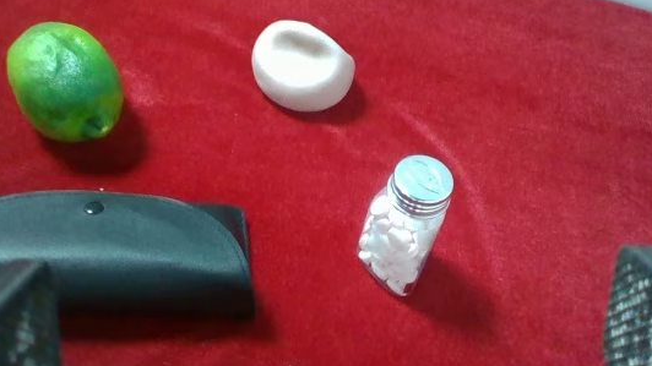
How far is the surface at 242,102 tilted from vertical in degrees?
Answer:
90°
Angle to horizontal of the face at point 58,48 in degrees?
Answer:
3°
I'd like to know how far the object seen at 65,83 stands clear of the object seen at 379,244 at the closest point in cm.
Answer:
16.6 centimeters
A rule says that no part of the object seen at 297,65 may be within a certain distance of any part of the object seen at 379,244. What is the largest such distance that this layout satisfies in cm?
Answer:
11.5 centimeters
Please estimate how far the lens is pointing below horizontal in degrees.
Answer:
52°
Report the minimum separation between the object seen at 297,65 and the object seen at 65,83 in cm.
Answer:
9.1 centimeters
